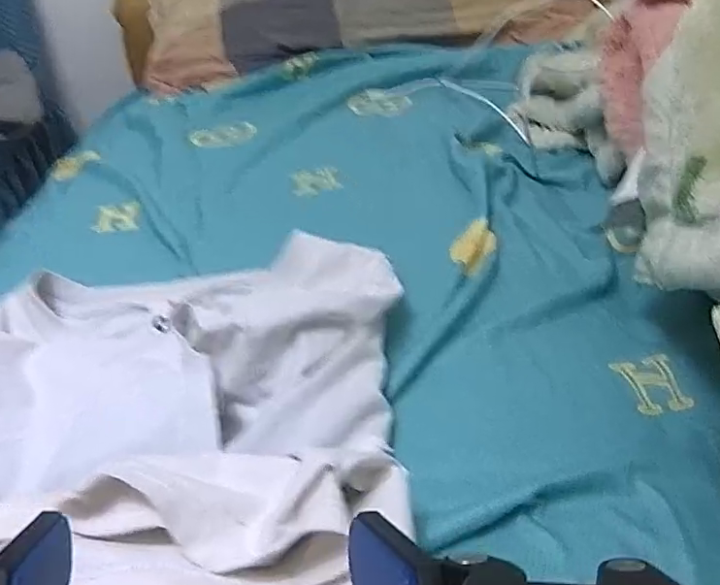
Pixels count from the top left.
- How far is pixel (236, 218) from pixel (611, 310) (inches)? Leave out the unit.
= 12.6
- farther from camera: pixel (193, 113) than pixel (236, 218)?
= Yes
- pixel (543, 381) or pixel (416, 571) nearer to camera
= pixel (416, 571)
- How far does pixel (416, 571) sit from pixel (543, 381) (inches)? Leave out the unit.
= 12.5
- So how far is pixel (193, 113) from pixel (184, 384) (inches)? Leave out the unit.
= 23.2
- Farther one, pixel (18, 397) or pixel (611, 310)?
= pixel (611, 310)
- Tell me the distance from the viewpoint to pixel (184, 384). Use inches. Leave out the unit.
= 14.3
